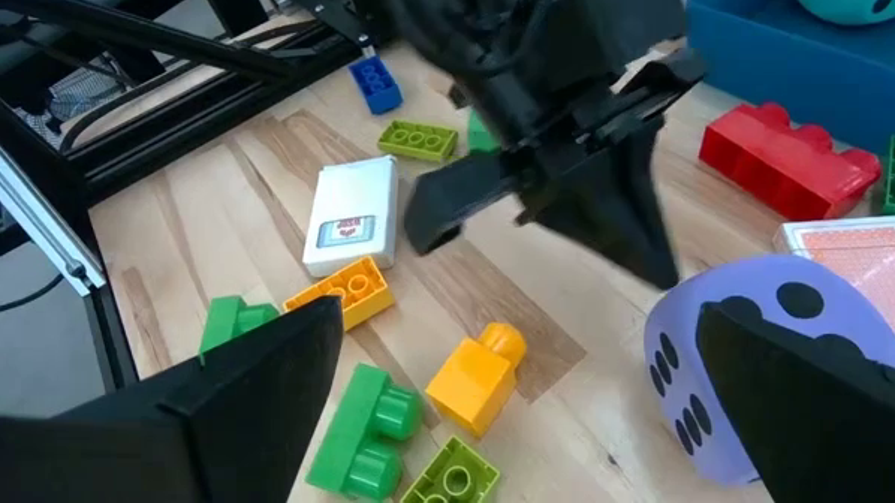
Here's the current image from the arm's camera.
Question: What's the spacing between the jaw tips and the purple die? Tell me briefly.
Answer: Around 0.15 metres, I'd say.

